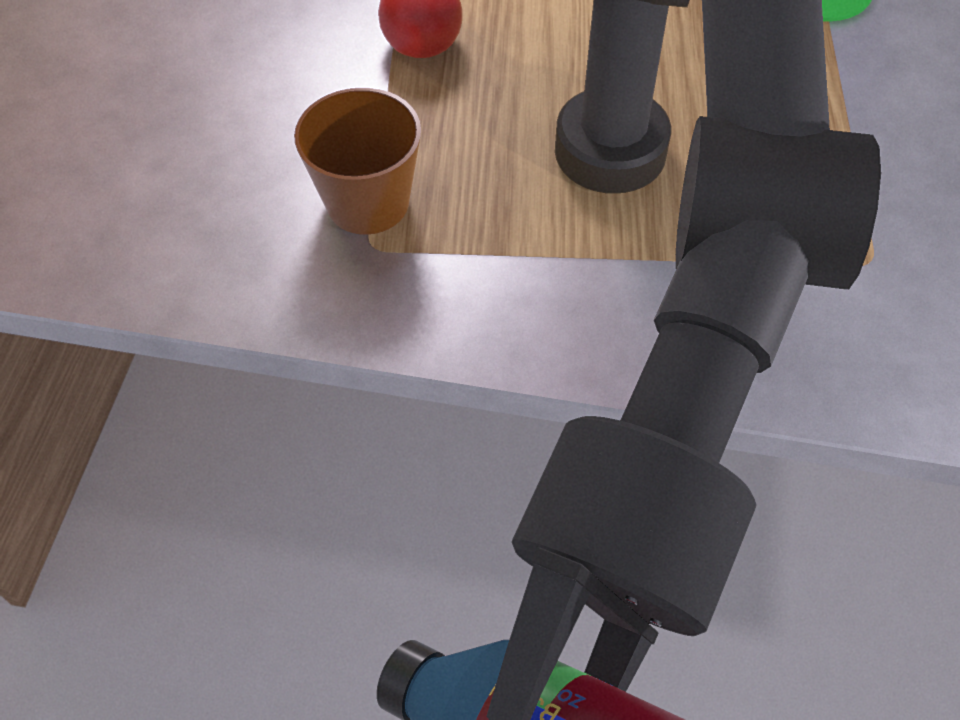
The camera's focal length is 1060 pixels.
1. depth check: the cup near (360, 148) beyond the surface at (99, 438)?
no
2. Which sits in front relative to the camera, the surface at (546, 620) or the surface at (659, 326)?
surface at (546, 620)
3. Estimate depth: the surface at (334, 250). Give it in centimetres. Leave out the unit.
78.6
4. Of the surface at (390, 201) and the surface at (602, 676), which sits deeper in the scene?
surface at (390, 201)
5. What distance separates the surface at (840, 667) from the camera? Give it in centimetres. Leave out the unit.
135.3
